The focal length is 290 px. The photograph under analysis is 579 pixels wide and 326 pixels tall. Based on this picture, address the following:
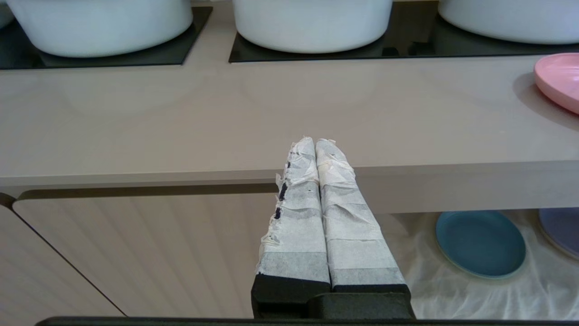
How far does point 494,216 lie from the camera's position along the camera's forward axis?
0.735 m

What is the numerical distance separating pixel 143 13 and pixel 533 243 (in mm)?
983

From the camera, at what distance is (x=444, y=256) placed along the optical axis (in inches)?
27.88

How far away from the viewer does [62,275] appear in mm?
486

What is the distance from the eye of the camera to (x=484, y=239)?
2.385 feet

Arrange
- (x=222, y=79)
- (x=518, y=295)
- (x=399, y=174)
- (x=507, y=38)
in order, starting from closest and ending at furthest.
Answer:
1. (x=399, y=174)
2. (x=222, y=79)
3. (x=507, y=38)
4. (x=518, y=295)

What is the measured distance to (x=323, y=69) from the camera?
0.505 metres

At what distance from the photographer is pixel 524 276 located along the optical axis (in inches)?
26.10

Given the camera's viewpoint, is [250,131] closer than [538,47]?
Yes

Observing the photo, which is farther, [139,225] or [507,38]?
[507,38]

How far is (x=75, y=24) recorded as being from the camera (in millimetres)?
493

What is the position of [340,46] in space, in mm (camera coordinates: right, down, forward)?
(91, -215, 526)

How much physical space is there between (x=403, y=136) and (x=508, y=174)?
0.430ft

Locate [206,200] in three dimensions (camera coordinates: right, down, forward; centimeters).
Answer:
(-10.2, 4.2, 35.7)

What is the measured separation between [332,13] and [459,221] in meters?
0.613

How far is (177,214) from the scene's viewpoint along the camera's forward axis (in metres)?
0.374

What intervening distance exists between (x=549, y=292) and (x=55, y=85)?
1.075 metres

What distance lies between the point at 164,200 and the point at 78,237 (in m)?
0.166

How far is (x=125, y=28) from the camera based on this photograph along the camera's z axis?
514mm

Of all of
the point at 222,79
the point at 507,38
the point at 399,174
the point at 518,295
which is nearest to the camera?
the point at 399,174

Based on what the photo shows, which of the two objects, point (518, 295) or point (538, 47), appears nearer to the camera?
point (538, 47)

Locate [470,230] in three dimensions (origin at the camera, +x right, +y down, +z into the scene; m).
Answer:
(0.462, 0.163, 0.748)

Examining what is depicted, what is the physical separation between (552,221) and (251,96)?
0.821m
